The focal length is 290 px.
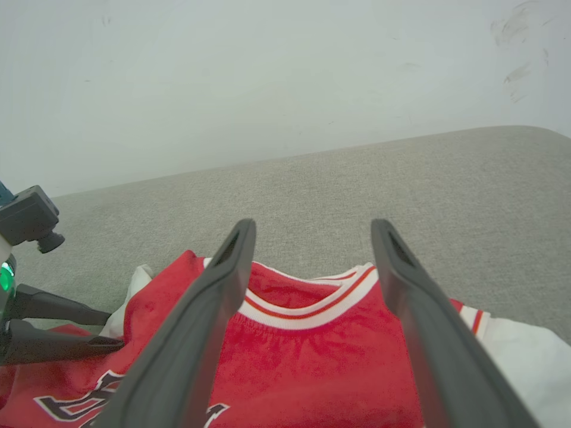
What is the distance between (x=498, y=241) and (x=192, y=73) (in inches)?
23.32

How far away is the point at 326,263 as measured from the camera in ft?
0.861

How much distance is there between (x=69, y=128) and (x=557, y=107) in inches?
42.13

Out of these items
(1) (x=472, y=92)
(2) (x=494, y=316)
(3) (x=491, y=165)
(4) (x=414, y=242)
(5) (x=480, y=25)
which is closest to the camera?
(2) (x=494, y=316)

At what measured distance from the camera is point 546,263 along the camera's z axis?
213 millimetres

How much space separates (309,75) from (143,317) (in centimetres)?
50.6

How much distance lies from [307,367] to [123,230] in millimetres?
304

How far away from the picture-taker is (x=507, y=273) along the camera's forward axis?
0.215 meters

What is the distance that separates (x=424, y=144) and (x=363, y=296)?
0.296 metres

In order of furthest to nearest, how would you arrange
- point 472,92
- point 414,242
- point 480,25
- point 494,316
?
point 472,92 > point 480,25 > point 414,242 > point 494,316

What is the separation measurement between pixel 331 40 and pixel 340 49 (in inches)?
0.92

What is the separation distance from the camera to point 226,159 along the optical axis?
27.27 inches

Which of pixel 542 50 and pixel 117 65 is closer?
pixel 542 50

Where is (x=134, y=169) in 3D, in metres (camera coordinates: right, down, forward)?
(-0.374, -0.111, 0.744)

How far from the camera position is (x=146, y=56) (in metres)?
0.576

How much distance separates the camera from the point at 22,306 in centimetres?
22.7

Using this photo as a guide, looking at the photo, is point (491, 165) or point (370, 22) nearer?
point (491, 165)

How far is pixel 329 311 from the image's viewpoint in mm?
211

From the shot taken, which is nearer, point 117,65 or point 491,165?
point 491,165

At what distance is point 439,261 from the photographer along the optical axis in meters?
0.237

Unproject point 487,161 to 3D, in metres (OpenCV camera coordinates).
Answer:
(0.252, -0.066, 0.338)

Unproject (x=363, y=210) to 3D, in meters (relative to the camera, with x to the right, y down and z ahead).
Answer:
(0.084, -0.004, 0.306)

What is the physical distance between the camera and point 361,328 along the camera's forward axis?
7.81 inches
